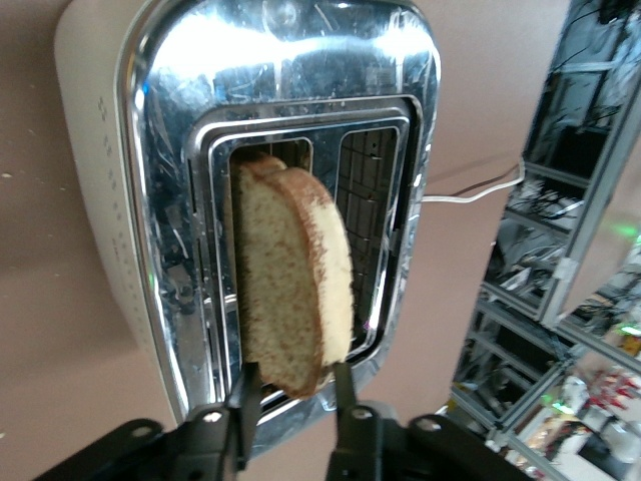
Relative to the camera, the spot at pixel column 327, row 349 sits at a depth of 157 mm.
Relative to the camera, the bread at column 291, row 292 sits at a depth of 157 mm.
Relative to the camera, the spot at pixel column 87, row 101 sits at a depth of 159 mm.
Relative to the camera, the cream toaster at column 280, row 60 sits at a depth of 130 mm.
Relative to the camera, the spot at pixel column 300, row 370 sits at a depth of 166 mm.
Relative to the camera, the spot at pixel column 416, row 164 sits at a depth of 201 mm.
